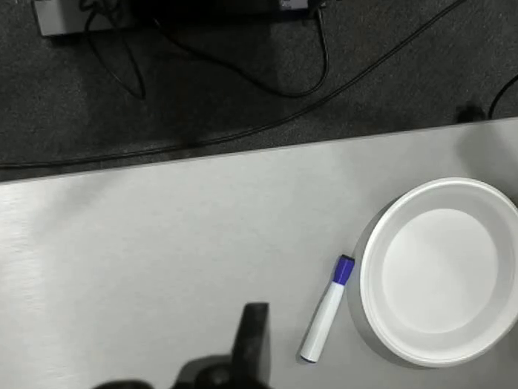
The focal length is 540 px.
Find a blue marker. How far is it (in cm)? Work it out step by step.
Location: (328, 309)
Endpoints: (306, 362), (346, 255)
Apparent size = √((346 − 306)² + (362 − 255)²) = 114 px
Physical size ≈ 13.1 cm
Depth = focal length × physical size ÷ apparent size = 540 × 13.1 ÷ 114 = 62.1 cm
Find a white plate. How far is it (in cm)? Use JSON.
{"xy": [444, 271], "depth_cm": 66.4}
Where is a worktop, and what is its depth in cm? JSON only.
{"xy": [165, 264], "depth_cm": 58.0}
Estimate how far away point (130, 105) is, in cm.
121.8
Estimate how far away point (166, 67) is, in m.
1.225
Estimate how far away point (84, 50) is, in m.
1.174
